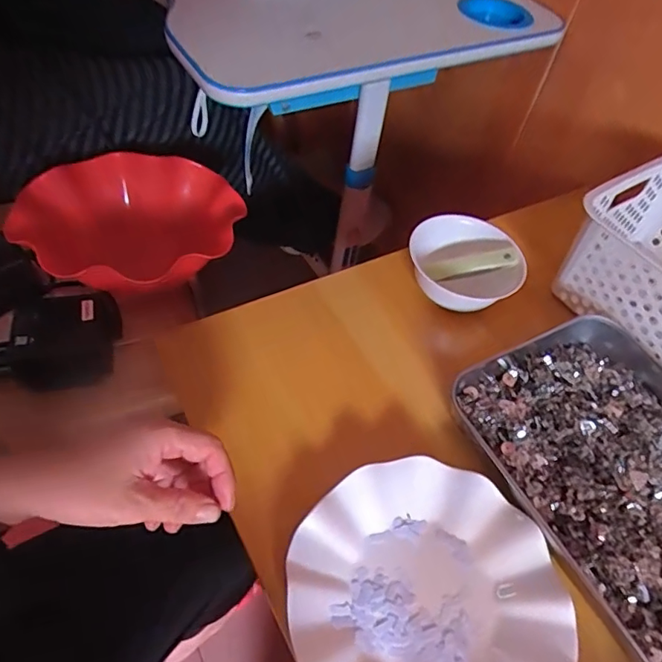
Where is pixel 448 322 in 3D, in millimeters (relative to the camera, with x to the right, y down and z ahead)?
(118, -9, 511)

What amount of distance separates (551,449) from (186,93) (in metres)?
0.578

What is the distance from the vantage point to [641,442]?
416 millimetres

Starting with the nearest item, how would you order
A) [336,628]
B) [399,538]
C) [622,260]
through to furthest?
[336,628] → [399,538] → [622,260]

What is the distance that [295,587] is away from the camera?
33.3 cm

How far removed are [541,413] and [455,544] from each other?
139 millimetres

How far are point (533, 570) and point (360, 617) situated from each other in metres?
0.127

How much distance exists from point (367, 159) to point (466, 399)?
1.643 feet

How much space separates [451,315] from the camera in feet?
1.674

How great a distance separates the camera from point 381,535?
374mm

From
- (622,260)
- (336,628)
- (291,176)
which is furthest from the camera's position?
(291,176)

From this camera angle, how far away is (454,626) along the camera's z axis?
343 millimetres

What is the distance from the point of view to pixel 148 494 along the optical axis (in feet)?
0.998

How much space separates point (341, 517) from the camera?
37.0 cm

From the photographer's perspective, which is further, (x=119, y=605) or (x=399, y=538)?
(x=119, y=605)

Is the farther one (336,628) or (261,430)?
(261,430)

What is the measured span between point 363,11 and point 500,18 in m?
0.185

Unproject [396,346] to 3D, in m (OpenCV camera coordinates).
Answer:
(0.065, 0.016, 0.500)

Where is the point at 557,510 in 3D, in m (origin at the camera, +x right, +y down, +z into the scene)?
(0.169, 0.134, 0.380)

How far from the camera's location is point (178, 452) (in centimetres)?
32.3

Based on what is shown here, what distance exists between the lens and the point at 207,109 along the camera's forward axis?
2.168ft

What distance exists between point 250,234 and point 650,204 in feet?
1.809

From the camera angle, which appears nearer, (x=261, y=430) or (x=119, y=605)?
(x=119, y=605)
